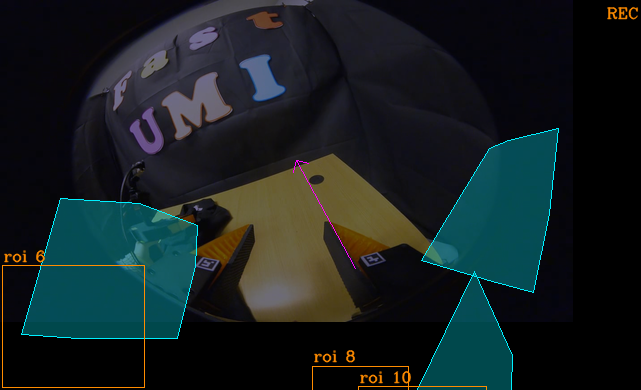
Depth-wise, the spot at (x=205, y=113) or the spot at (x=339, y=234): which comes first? I'd say the spot at (x=339, y=234).
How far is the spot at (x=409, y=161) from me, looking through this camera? The spot at (x=409, y=161) sits about 530 mm away.
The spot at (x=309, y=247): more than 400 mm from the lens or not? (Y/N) N
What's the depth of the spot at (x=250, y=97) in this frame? Depth: 618 mm.
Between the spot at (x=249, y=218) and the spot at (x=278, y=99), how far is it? About 621 mm, straight-line.
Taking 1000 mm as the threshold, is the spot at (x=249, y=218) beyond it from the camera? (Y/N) N
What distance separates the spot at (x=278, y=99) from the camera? 644 mm from the camera.
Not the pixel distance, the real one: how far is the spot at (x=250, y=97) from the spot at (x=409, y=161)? ~871 mm
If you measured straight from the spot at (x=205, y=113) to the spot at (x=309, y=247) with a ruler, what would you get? roughly 773 mm
